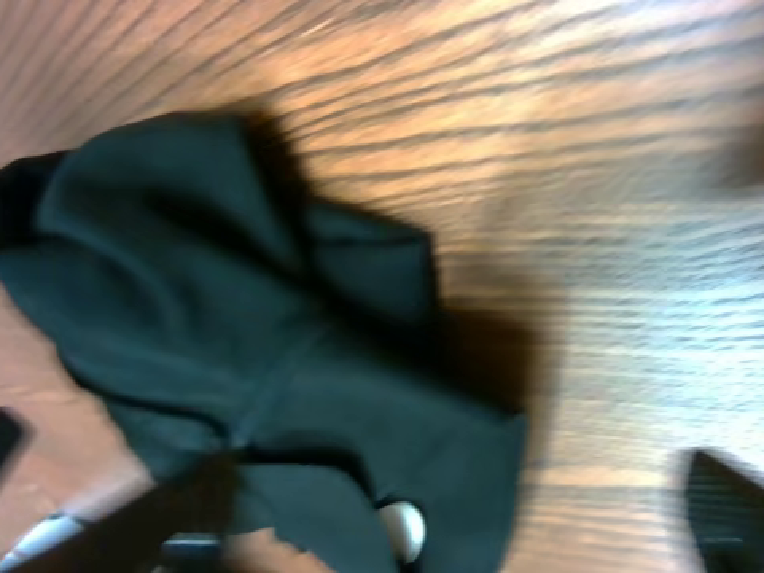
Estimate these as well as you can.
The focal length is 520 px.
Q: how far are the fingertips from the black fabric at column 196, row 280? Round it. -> 0.12m
